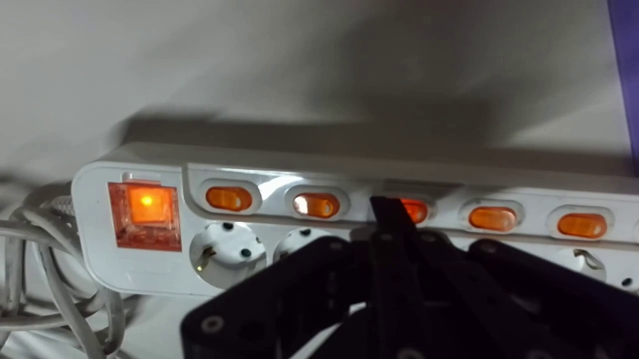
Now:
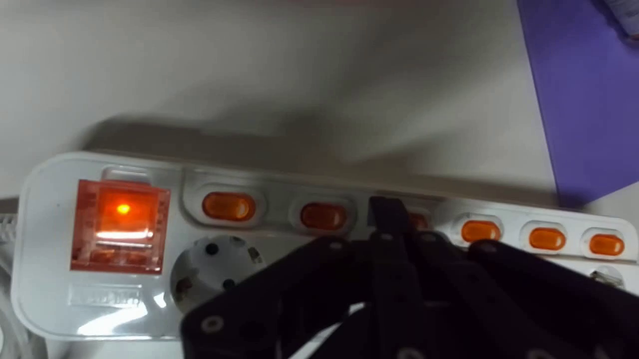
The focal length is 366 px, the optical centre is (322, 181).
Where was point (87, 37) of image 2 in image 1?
[101, 41]
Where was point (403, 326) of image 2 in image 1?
on the gripper
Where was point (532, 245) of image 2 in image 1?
[561, 232]
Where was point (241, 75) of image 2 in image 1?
[242, 58]
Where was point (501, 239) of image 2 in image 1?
[518, 227]
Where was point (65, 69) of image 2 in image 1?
[92, 73]
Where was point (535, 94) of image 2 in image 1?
[616, 34]
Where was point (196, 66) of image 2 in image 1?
[198, 55]
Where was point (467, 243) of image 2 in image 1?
[474, 233]
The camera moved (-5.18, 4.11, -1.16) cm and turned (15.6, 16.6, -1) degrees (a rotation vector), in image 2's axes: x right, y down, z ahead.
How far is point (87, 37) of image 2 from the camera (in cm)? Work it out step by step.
Match in image 1: (101, 41)
Lens distortion: small
With the camera's turn undone = (101, 41) rotated by (-15.6, -16.6, 1) degrees = (-51, 121)
Shift in x = -51 - 87 = -138 px
Pixels from centre = -51 - 322 = -373 px
Depth = (focal length * move right - pixels from centre * move ahead) / shift = (366 * (-5.18) - (-373) * (-1.16)) / (-138) = (-1895.88 - 432.68) / (-138) = -2328.56 / (-138) = 16.9 cm
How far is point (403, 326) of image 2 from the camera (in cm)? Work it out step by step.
Match in image 1: it moves with the camera, so can't triangulate
Depth: about 7.7 cm
